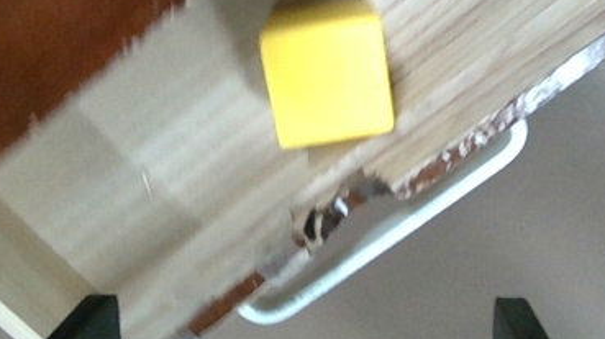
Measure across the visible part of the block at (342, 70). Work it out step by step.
Physical size ≈ 4.8 cm
Edge pixels: (268, 81), (386, 65)
Size in pixels = sqrt((386 - 268)^2 + (81 - 65)^2) = 119 px
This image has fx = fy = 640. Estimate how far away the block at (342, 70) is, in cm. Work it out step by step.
Depth = focal length * physical size / size in pixels = 640 * 4.8 / 119 = 25.8 cm
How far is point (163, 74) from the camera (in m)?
0.309
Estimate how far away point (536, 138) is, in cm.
44.9
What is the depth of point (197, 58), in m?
0.308
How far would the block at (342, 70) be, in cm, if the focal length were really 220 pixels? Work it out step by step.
Depth = focal length * physical size / size in pixels = 220 * 4.8 / 119 = 8.9 cm
